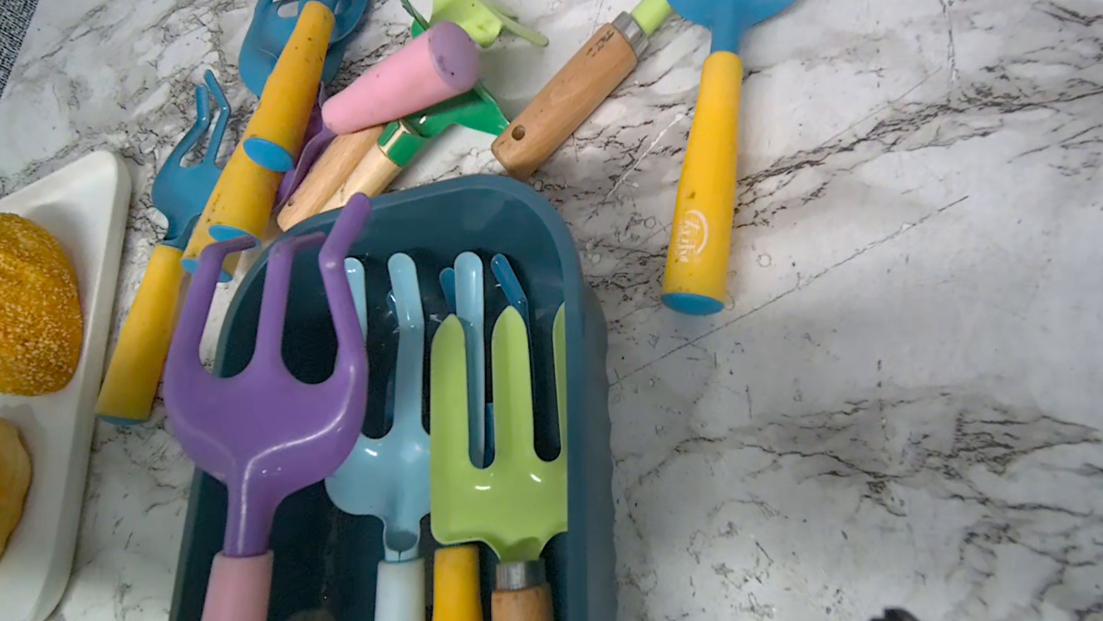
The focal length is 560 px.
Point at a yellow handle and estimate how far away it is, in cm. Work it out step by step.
Pixel: (705, 199)
Opposite edges: (693, 314), (716, 53)
Apparent size = √((716 - 693)² + (314 - 53)²) = 262 px
True size ≈ 10.6 cm
Distance = focal length · true size / apparent size = 560 · 10.6 / 262 = 22.7 cm
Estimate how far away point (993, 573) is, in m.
0.181
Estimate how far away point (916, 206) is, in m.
0.218
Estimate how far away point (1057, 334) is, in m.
0.191
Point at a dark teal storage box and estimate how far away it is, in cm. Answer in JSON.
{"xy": [483, 214], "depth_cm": 22.2}
